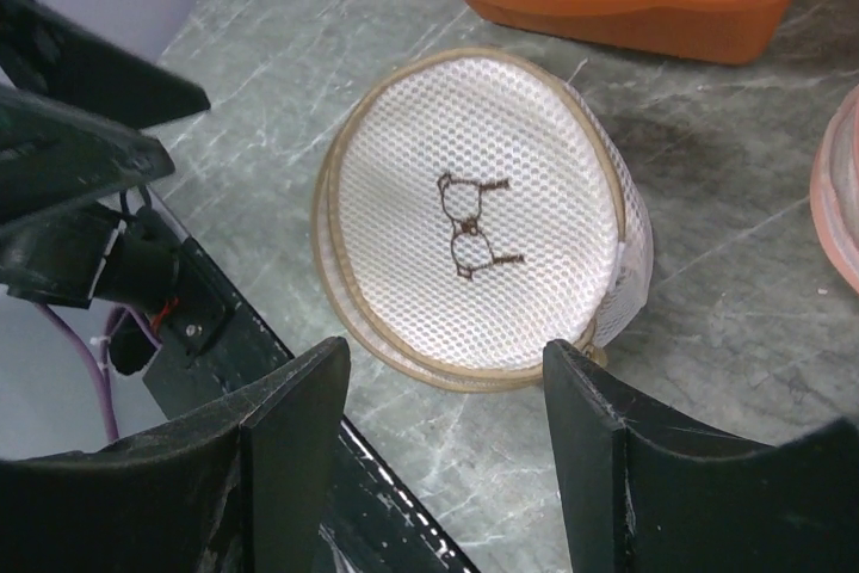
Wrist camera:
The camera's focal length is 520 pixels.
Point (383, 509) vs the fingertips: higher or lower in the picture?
Lower.

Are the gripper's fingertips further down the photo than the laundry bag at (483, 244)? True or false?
True.

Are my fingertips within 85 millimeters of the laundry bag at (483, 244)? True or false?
False.

